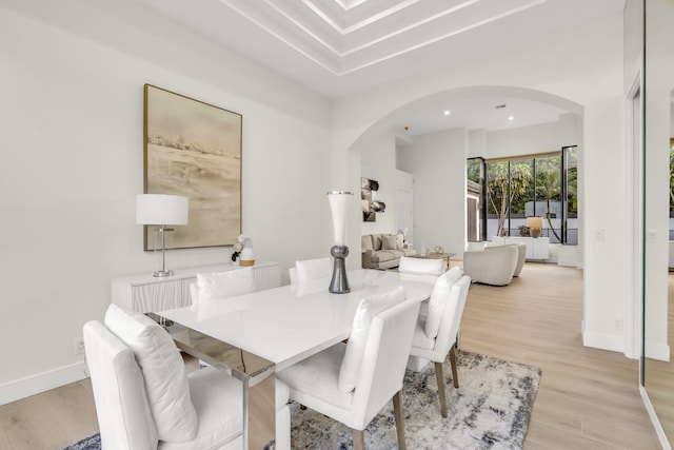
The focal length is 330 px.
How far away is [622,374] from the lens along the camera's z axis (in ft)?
8.04

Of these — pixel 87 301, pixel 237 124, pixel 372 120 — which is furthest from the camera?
pixel 372 120

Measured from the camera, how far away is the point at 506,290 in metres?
5.41

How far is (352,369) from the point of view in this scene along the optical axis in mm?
1310

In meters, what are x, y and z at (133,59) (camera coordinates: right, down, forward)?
(-1.68, -1.37, 2.72)

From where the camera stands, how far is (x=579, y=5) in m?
2.83

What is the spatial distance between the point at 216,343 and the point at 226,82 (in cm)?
300

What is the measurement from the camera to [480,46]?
3.44 m

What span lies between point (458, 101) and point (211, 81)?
5268 millimetres

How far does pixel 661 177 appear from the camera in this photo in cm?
167

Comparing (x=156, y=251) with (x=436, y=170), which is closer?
(x=156, y=251)

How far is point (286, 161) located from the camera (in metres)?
4.17

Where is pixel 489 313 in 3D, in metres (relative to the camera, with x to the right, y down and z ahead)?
(1.88, 1.09, 4.07)

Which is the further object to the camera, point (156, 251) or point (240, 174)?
point (240, 174)

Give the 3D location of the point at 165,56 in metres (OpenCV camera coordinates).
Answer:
(-1.54, -1.51, 2.95)

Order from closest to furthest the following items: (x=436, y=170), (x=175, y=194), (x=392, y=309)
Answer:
(x=392, y=309)
(x=175, y=194)
(x=436, y=170)

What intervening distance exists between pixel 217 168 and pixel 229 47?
1.30 m

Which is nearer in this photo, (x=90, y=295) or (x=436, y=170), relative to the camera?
(x=90, y=295)

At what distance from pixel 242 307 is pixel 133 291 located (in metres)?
1.02

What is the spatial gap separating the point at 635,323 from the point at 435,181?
22.4ft

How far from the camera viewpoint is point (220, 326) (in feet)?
5.04

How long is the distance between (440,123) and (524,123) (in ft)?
7.52

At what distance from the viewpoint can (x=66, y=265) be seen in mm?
2359
